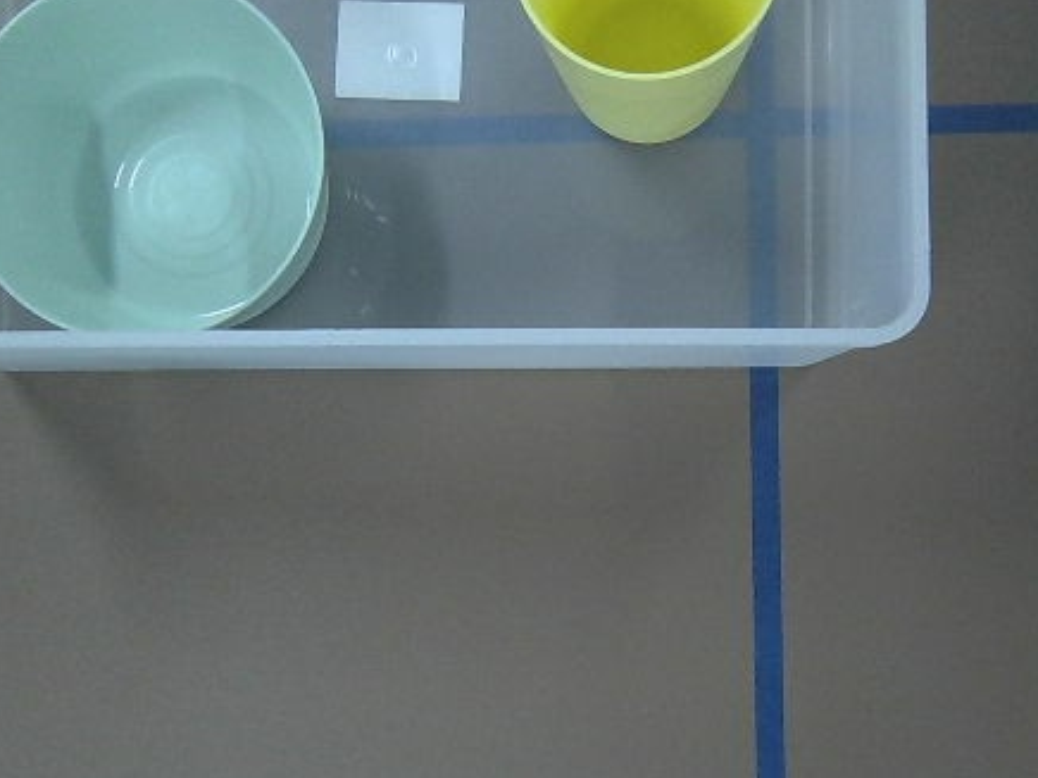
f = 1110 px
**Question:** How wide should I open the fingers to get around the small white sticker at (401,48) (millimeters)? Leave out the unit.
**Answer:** 45

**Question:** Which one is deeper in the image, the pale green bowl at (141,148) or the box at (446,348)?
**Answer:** pale green bowl

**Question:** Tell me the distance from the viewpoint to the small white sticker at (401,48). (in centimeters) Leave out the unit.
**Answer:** 39.1

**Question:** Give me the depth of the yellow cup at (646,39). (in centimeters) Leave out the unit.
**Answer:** 38.7

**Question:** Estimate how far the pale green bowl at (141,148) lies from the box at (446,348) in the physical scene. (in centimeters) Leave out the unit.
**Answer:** 16.8

